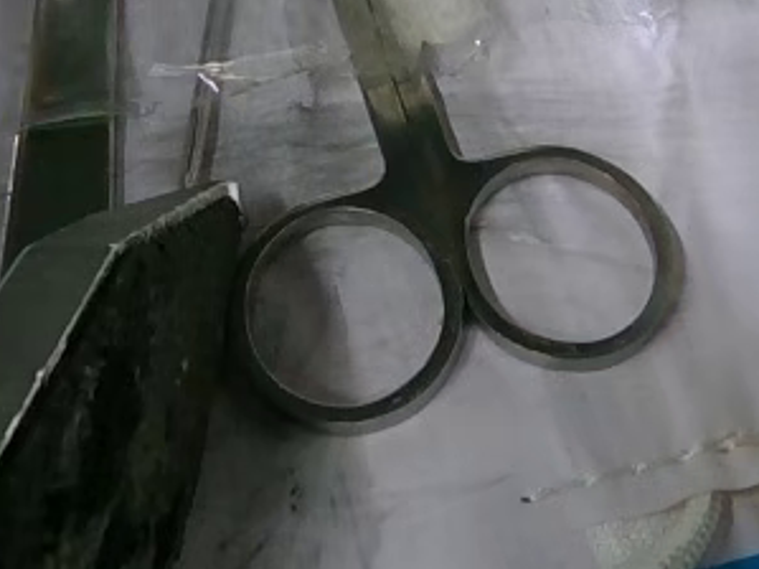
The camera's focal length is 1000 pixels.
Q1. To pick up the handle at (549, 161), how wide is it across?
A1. Around 0.9 inches across.

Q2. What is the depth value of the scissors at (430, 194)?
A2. It's 4.1 inches away.

